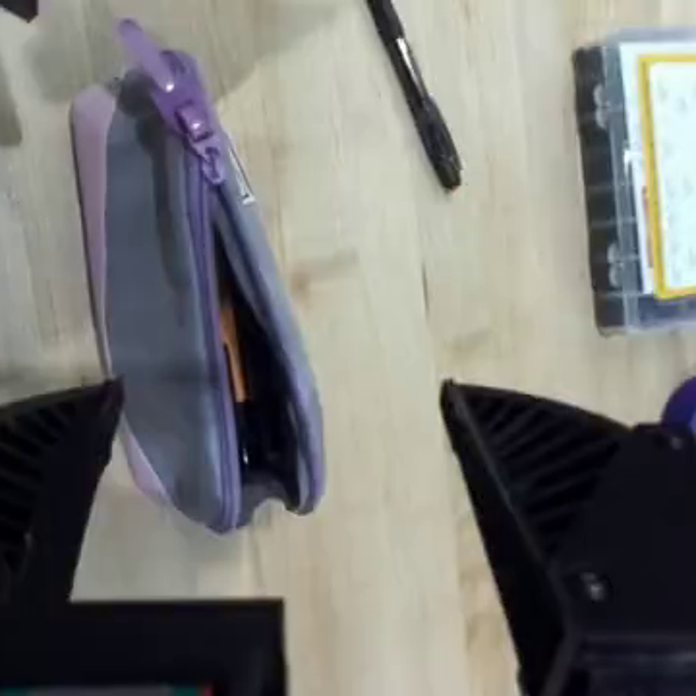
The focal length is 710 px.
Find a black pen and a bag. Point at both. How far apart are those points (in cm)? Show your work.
Black pen: pixel (432, 128), depth ~ 42.6 cm
Bag: pixel (196, 327), depth ~ 29.6 cm
Offset in the image plane ~ 17.7 cm
Depth offset = 42.6 - 29.6 = 13.0 cm
Straight-line distance = sqrt(offset in the image plane**2 + depth offset**2) = sqrt(17.7**2 + 13.0**2) = 22.0 cm
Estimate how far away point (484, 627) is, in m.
0.465
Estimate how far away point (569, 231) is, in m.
0.482
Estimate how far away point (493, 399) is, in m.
0.167
